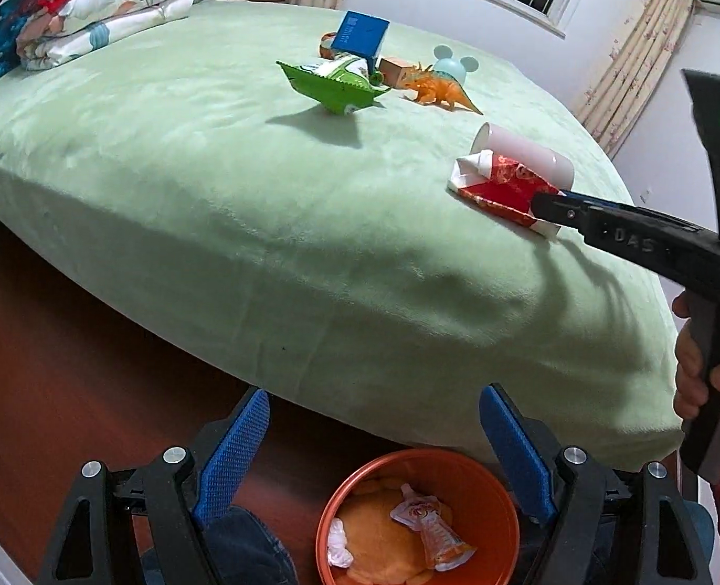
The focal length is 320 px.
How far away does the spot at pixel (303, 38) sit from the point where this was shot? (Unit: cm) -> around 51 cm
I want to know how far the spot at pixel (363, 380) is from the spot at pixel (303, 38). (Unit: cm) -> around 67 cm
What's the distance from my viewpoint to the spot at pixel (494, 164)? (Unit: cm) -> around 18 cm
